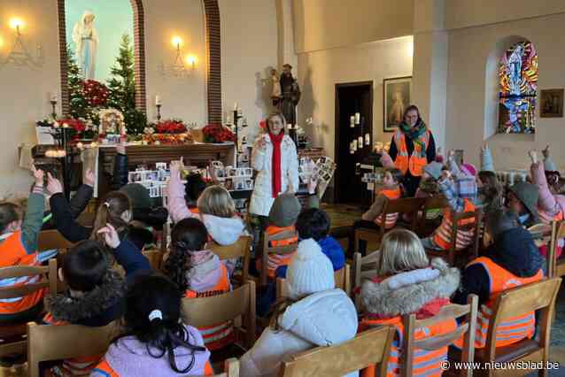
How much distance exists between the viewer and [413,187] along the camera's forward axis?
6070 mm

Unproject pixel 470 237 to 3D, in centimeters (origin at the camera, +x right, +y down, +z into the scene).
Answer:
(145, 38, 444)

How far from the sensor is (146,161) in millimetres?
8602

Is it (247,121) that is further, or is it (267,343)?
(247,121)

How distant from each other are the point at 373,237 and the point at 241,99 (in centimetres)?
697

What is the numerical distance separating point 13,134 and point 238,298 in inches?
318

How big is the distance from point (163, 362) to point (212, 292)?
46.4 inches

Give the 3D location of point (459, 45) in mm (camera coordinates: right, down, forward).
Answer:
(2669, -2161, 8727)

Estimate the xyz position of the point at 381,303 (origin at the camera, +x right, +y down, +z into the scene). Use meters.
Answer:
(0.40, 0.46, 2.33)

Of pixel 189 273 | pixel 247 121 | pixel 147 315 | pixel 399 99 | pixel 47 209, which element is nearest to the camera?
pixel 147 315

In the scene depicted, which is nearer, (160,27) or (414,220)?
(414,220)

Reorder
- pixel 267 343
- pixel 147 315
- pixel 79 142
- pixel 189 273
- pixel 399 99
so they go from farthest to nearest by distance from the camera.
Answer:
pixel 399 99
pixel 79 142
pixel 189 273
pixel 267 343
pixel 147 315

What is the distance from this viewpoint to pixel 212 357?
271cm

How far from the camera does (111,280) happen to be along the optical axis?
2.17 meters

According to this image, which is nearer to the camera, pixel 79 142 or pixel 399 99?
pixel 79 142

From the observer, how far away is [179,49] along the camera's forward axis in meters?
11.0

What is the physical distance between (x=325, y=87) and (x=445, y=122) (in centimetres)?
307

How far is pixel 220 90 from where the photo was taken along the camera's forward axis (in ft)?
37.3

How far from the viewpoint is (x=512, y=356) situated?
2.74 m

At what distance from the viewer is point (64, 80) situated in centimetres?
970

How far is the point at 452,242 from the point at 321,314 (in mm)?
2522

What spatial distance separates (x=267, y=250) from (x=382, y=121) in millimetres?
7191

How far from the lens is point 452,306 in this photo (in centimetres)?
235
